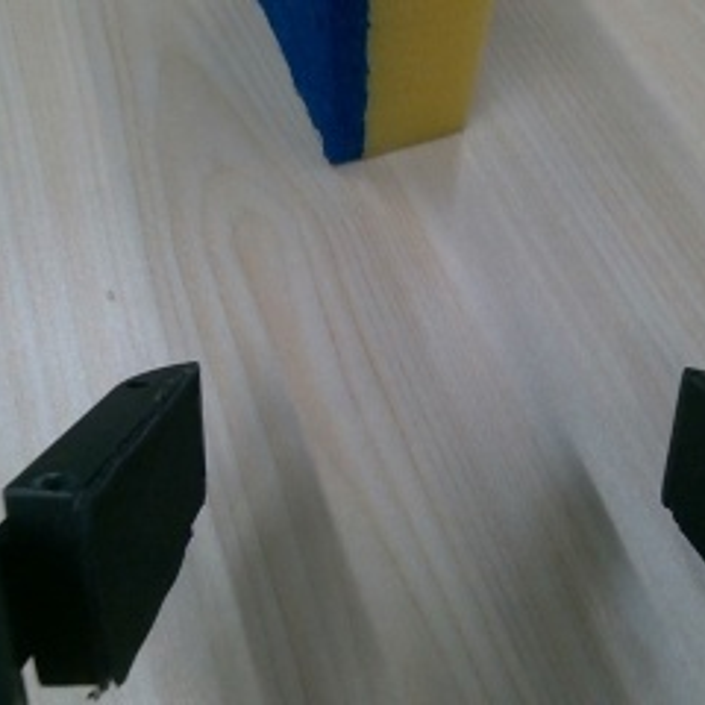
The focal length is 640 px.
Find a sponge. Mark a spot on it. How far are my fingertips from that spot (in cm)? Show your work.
Where the fingertips would meet: at (422, 389), depth ≈ 11.2 cm
Sponge: at (383, 54), depth ≈ 11.8 cm
Forward = object depth − fingertip depth = 11.8 − 11.2 = 0.6 cm
Right of the fingertips ≈ -0.7 cm
Down from the fingertips ≈ -6.2 cm
Straight-line distance = √(forward² + right² + down²) = √(0.6² + (-0.7)² + (-6.2)²) = 6.3 cm
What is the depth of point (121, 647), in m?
0.068
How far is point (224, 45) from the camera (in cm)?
15.7
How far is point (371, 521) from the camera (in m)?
0.117
